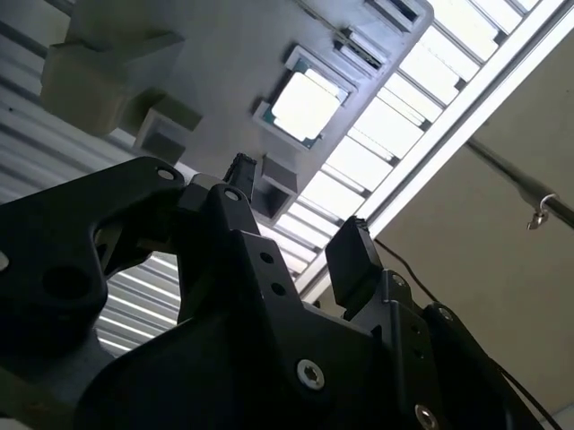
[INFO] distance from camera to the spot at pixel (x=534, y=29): 26.3 cm.
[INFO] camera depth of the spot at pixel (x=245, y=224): 9.7 cm.
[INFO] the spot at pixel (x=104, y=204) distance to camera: 8.2 cm.
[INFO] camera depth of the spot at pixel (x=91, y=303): 6.0 cm.
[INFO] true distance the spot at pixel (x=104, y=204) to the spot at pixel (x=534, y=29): 32.1 cm.
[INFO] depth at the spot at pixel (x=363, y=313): 10.8 cm.
